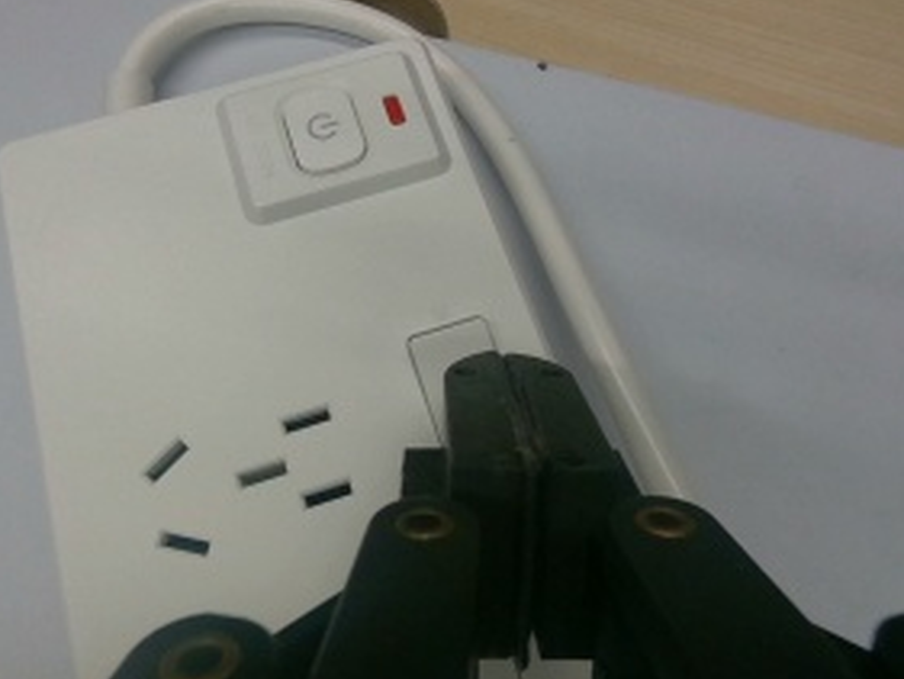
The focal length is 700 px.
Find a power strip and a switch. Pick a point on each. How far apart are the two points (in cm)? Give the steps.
Power strip: pixel (262, 265), depth ≈ 12.2 cm
Switch: pixel (313, 111), depth ≈ 12.9 cm
Gap in the image plane ≈ 3.1 cm
Depth gap = 12.9 - 12.2 = 0.7 cm
Total distance = √(gap in the image plane² + depth gap²) = √(3.1² + 0.7²) = 3.2 cm
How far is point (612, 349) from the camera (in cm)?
12.6
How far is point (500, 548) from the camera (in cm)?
7.7
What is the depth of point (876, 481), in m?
0.14
